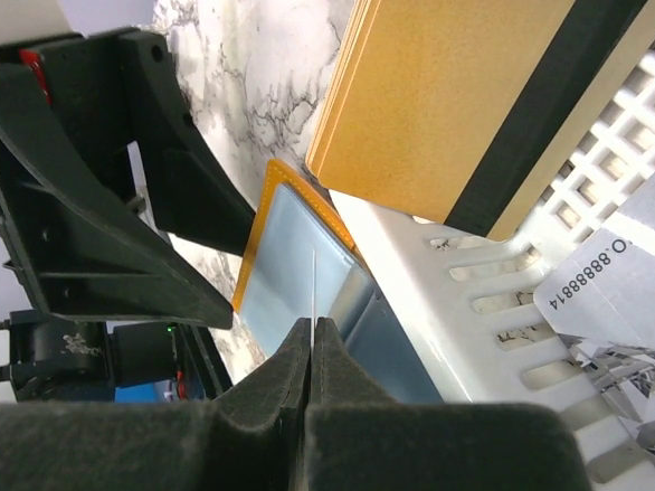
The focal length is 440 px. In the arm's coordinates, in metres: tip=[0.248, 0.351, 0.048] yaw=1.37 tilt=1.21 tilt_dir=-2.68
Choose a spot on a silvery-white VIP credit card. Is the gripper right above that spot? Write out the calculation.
Silvery-white VIP credit card: at (618, 291)
Where the gripper would land: (378, 321)
Gap right in the picture ≈ 0.085 m
Gap up in the picture ≈ 0.018 m
Picture right, in the arm's axes = (cos(yaw), sin(yaw)) = (cos(1.37), sin(1.37)) = (0.199, 0.980)
Picture up, in the arm's axes = (-sin(yaw), cos(yaw)) = (-0.980, 0.199)
Move = gap right * picture right + gap up * picture up = 0.085 * (0.199, 0.980) + 0.018 * (-0.980, 0.199) = (-0.001, 0.087) m
Goal = tip + move = (0.248, 0.351) + (-0.001, 0.087) = (0.247, 0.438) m
Distance to move = sqrt((-0.001)^2 + 0.087^2) = 0.087 m
Lined up (within 0.02 m)? 0.087 >= 0.02, so no
